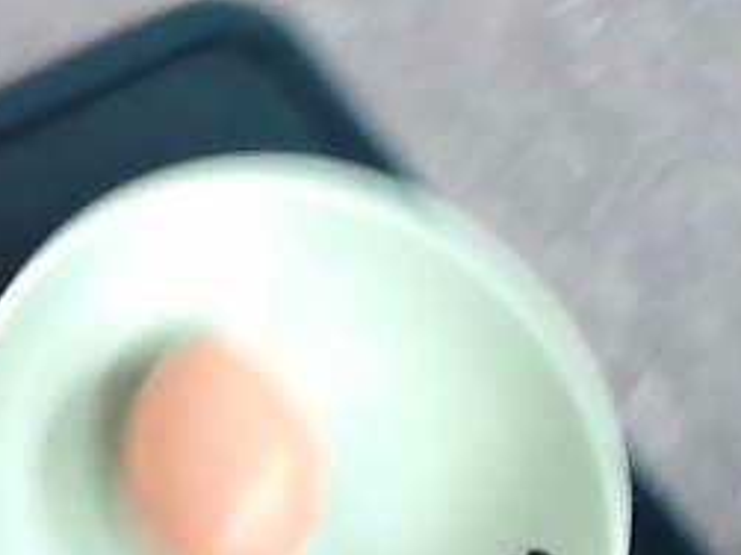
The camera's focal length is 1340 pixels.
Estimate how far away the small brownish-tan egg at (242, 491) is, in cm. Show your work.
True size: about 5.3 cm
Endpoints: (140, 390), (299, 548)
Size in pixels = sqrt((299 - 140)^2 + (548 - 390)^2) = 224 px
Distance = focal length * true size / size in pixels = 1340 * 5.3 / 224 = 31.7 cm
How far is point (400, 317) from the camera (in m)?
0.321
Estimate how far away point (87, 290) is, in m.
0.295
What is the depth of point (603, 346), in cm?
36.4
